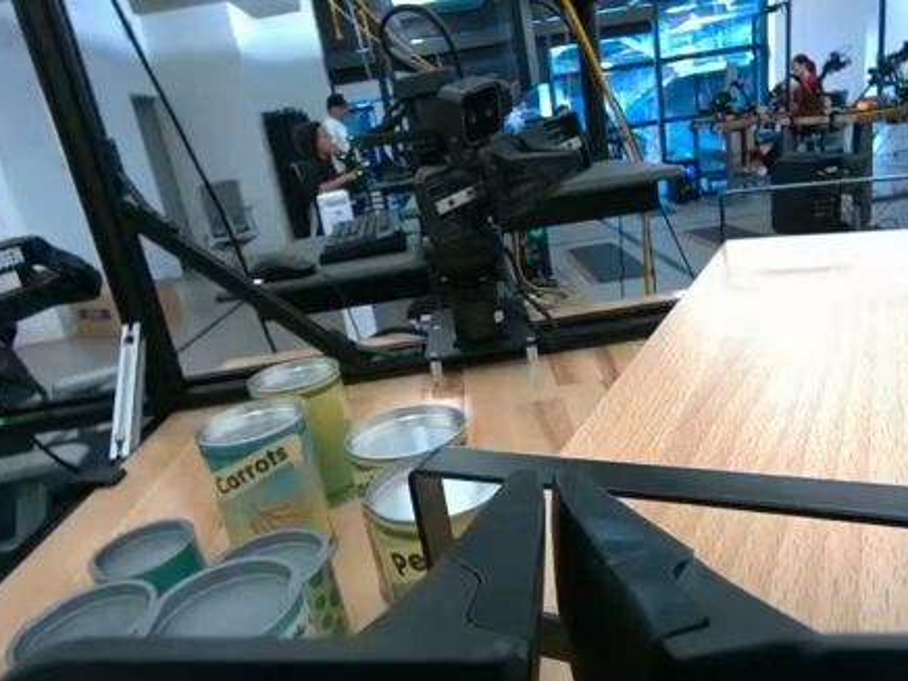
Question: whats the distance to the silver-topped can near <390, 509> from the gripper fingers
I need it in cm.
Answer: 20.5 centimeters

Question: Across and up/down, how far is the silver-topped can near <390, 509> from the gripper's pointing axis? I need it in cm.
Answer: left 5.6 centimeters, then down 10.5 centimeters

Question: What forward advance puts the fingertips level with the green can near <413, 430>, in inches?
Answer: 9.8 inches

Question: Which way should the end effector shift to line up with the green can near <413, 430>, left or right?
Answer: left

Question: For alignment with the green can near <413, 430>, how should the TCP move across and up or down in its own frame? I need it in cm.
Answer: left 5.4 centimeters, then down 10.3 centimeters

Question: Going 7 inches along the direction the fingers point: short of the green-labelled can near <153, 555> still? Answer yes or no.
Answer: yes

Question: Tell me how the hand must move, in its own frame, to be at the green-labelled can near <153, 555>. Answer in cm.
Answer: left 22.7 centimeters, then down 20.0 centimeters, then forward 26.7 centimeters

